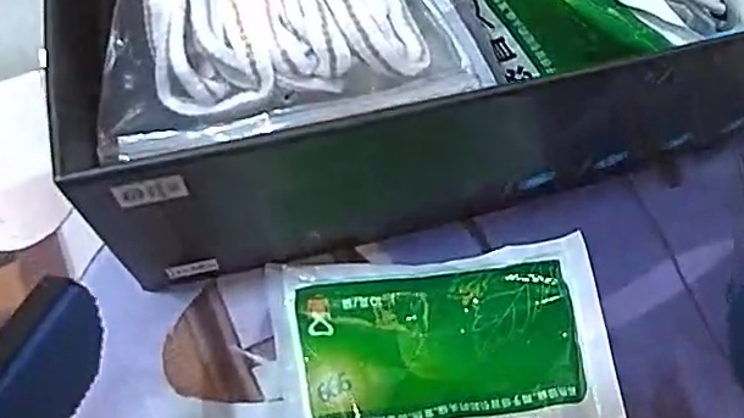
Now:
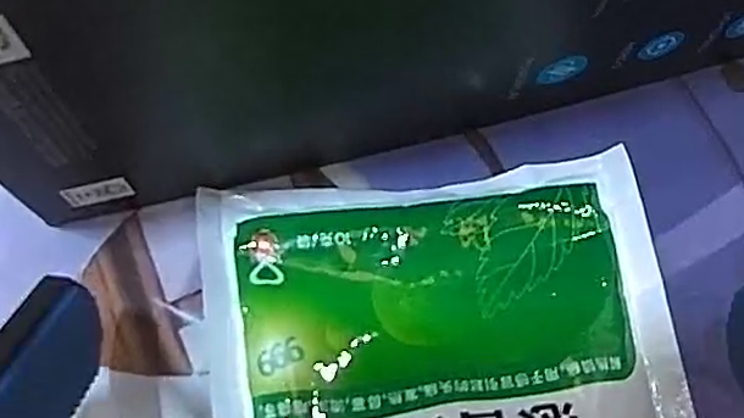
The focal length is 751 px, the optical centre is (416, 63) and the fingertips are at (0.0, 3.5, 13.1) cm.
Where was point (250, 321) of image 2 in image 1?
[310, 362]
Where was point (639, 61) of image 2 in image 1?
[595, 170]
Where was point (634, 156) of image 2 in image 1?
[588, 239]
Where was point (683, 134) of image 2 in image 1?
[627, 221]
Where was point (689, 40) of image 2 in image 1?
[634, 154]
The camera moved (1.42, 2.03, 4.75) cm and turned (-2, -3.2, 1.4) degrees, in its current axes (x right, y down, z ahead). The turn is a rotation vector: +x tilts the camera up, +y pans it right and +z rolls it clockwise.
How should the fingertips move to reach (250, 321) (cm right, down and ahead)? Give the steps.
Same point in image 1: (310, 362)
Lens distortion: significant, but it mostly cancels in the depth
Corrected for the turn = (310, 362) rotated by (2, 3.2, -1.4) degrees = (360, 332)
Disparity in x = 360 - 250 = 110 px
Pixels from centre = 360 - 416 = -56 px
Depth = (focal length × move right - pixels from centre × move ahead) / disparity = (751 × 1.42 - (-56) × 4.75) / 110 = (1066.42 - (-266)) / 110 = 1332.42 / 110 = 12.1 cm
Right of the camera ≈ -2.9 cm
Down from the camera ≈ 4.5 cm
From the fingertips = (right, down, depth) - fingertips = (-2.9, 4.5, 12.1) - (0.0, 3.5, 13.1) = (-2.9, 1.0, -1.0) cm
Would closing now pinch that exact spot? maybe
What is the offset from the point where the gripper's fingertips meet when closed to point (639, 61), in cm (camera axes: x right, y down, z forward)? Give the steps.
Same point in image 1: (595, 170)
Lens distortion: small
Corrected for the turn = (595, 170) rotated by (2, 3.2, -1.4) degrees = (641, 140)
Disparity in y = 140 - 61 = 79 px
Pixels from centre = 140 - 63 = 77 px
Depth = (focal length × move down - pixels from centre × move ahead) / disparity = (751 × 2.03 - 77 × 4.75) / 79 = (1524.53 - 365.75) / 79 = 1158.78 / 79 = 14.7 cm
Right of the camera ≈ 4.5 cm
Down from the camera ≈ 0.0 cm
From the fingertips = (right, down, depth) - fingertips = (4.5, 0.0, 14.7) - (0.0, 3.5, 13.1) = (4.5, -3.5, 1.6) cm
Would closing now pinch that exact spot? no
